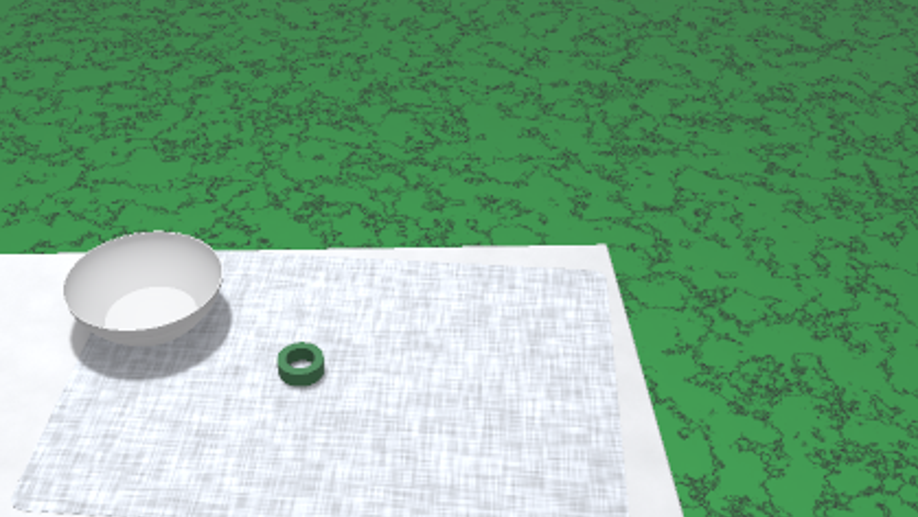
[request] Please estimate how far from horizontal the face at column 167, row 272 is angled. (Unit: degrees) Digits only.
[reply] 48
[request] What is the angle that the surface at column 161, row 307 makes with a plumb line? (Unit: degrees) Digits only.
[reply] 90
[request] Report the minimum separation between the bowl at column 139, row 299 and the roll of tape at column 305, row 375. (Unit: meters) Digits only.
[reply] 0.095
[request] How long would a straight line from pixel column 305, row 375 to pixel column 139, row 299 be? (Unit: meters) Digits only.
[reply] 0.254
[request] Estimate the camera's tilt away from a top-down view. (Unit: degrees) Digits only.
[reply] 52
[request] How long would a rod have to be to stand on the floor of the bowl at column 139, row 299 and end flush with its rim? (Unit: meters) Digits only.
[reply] 0.056
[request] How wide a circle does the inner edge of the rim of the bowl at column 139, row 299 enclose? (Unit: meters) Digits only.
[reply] 0.175
